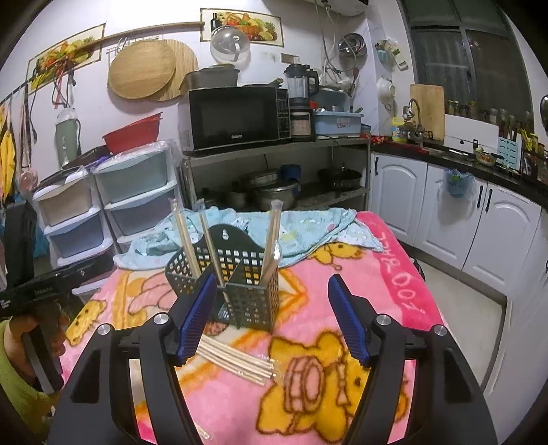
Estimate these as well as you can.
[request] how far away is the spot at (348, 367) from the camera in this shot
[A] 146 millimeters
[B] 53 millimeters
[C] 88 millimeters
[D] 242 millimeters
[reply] D
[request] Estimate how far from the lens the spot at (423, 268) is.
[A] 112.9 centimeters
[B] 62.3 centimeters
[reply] A
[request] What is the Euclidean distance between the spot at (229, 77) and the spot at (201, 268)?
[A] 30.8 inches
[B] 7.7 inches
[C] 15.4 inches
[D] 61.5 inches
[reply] A
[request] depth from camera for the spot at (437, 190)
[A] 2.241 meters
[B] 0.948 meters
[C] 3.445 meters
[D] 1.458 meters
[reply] B
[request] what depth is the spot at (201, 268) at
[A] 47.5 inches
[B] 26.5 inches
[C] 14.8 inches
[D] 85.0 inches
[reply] C
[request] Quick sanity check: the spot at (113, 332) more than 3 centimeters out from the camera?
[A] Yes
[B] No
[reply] A
